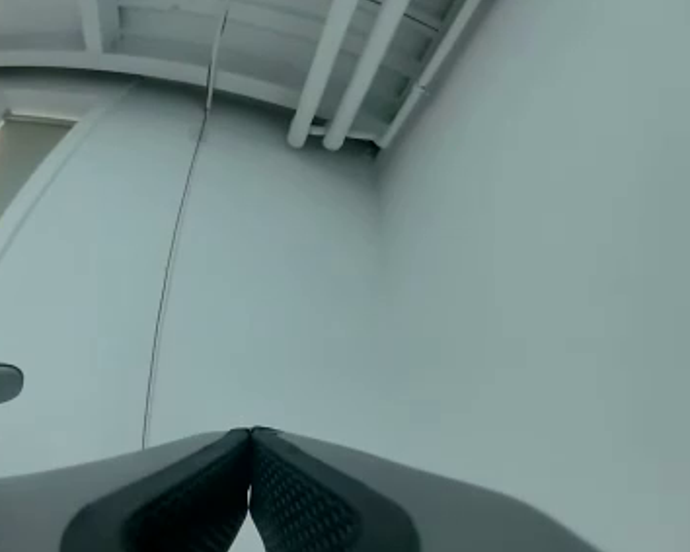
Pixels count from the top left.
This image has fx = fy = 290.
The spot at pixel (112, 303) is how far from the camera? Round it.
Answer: 0.73 m
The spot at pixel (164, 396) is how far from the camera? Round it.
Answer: 0.69 m
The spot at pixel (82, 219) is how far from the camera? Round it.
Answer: 0.80 m
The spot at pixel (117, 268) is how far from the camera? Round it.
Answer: 0.80 m
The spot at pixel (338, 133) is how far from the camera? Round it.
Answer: 1.47 m
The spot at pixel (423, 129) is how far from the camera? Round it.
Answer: 1.36 m
